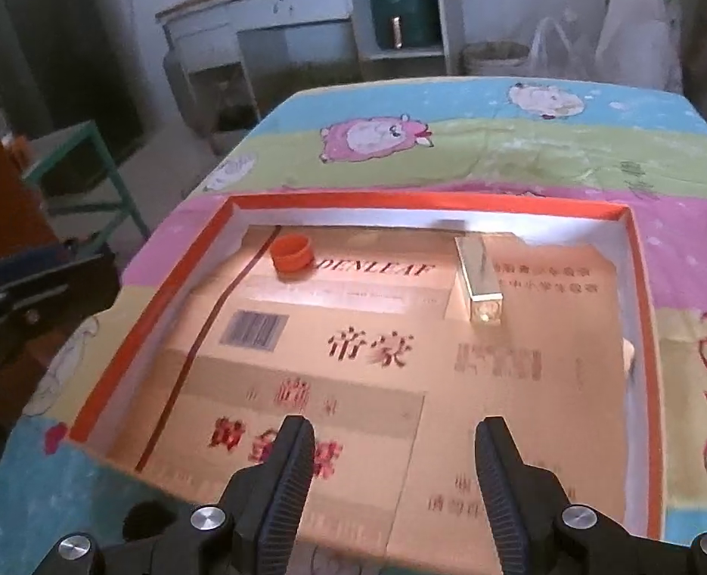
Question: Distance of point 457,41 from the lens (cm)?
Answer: ~157.0 centimeters

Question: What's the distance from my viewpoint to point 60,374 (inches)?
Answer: ~12.1 inches

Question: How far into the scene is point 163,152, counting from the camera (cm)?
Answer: ~238.8 centimeters

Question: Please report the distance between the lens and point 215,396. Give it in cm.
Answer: ~26.3 centimeters

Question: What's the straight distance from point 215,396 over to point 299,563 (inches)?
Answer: ~4.4 inches

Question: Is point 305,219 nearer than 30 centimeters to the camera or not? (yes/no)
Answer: no

